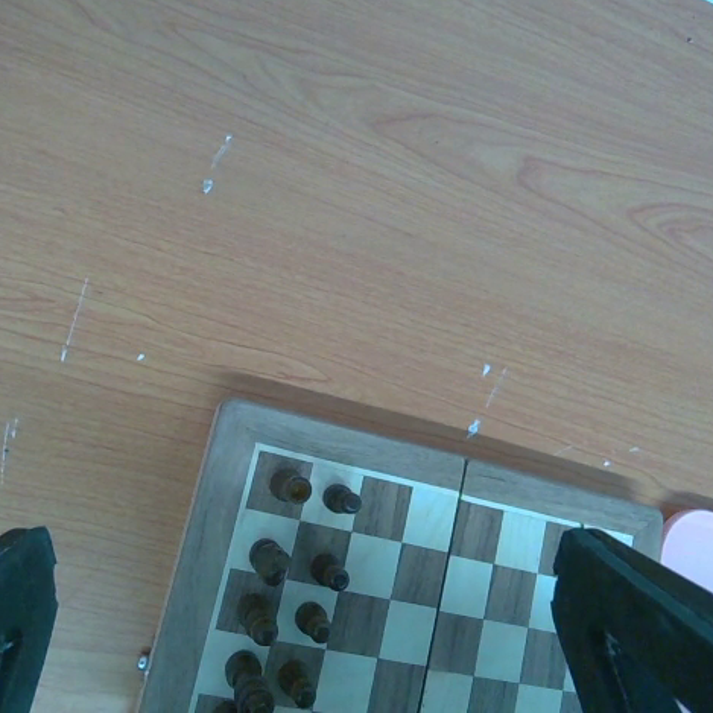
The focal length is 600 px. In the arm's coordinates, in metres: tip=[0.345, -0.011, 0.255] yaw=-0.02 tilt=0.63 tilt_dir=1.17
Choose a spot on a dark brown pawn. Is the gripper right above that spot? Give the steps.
Dark brown pawn: at (295, 683)
Going straight down, the gripper lands at: (190, 474)
Error right in the image ≈ 0.053 m
Error up in the image ≈ -0.102 m
Image right, in the arm's axes = (cos(yaw), sin(yaw)) = (cos(-0.02), sin(-0.02)) = (1.000, -0.020)
Image up, in the arm's axes = (-sin(yaw), cos(yaw)) = (0.020, 1.000)
Move = error right · image right + error up · image up = 0.053 · (1.000, -0.020) + (-0.102) · (0.020, 1.000) = (0.051, -0.103) m
Goal = tip + move = (0.345, -0.011) + (0.051, -0.103) = (0.396, -0.114) m
Length of the move = √(0.051² + (-0.103)²) = 0.115 m
Lined up (within 0.02 m)? 0.115 ≥ 0.02, so no
